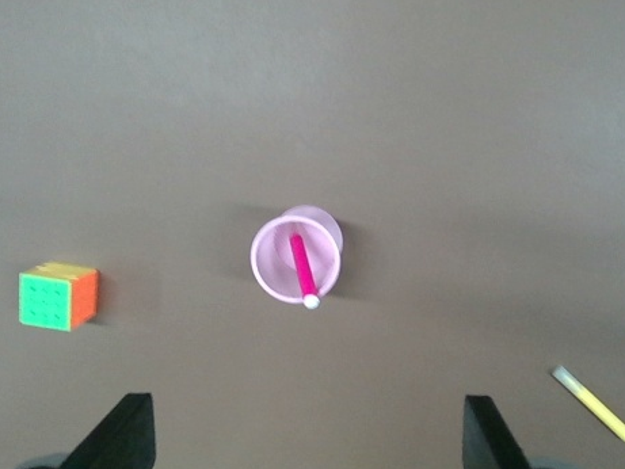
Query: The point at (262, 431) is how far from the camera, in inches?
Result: About 26.9 inches.
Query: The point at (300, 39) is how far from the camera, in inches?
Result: About 22.9 inches.
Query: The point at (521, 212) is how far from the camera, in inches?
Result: About 23.2 inches.
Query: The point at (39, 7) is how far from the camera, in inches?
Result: About 24.1 inches.
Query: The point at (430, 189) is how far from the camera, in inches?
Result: About 23.5 inches.
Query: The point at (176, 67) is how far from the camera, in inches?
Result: About 23.8 inches.
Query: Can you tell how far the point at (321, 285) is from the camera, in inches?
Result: About 21.8 inches.
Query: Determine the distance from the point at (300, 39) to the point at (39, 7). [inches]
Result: About 11.9 inches.
